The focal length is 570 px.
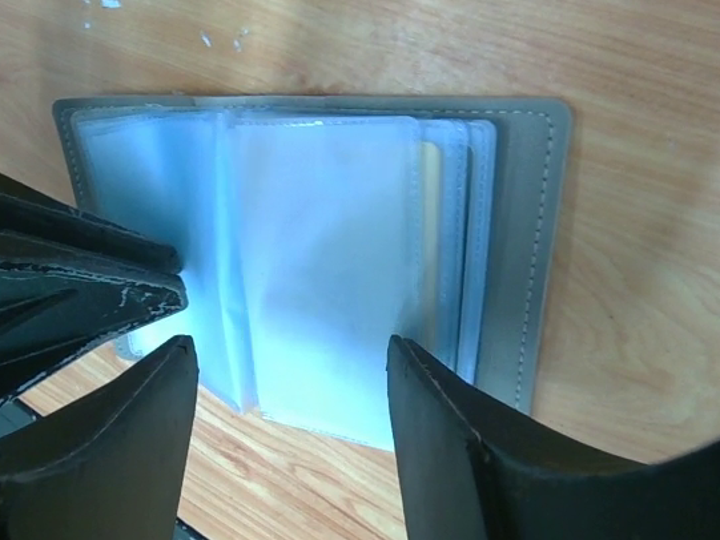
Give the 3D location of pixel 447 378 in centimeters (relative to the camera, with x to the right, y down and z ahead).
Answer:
(1.6, 2.1, 11.0)

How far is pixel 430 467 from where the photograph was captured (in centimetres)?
9.9

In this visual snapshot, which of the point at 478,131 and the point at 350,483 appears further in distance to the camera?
the point at 350,483

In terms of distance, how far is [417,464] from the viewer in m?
0.110

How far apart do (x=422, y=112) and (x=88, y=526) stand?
0.367 feet

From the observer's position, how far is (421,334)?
0.495 ft

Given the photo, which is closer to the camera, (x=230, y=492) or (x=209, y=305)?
(x=209, y=305)

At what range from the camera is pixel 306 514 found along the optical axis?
0.216 m

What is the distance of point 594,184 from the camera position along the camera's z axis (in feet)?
0.436

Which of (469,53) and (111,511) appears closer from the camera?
(111,511)

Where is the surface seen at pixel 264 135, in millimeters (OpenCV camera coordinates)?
(-25, -35, 146)

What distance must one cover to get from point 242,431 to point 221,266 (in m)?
0.077

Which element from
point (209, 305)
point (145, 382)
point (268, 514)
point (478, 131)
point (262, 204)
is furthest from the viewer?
point (268, 514)

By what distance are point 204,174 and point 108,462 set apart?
10.5 centimetres

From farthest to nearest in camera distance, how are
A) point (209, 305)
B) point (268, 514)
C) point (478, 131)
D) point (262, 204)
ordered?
point (268, 514) > point (209, 305) > point (262, 204) > point (478, 131)

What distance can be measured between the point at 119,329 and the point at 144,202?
0.139 feet

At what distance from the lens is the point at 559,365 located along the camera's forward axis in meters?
0.151

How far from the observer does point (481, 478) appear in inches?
2.93

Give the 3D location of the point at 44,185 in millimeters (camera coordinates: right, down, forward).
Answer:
(-125, -34, 213)

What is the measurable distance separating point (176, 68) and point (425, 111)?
0.079 m

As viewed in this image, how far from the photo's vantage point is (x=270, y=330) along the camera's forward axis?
16.9cm

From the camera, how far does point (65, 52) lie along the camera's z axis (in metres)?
0.184
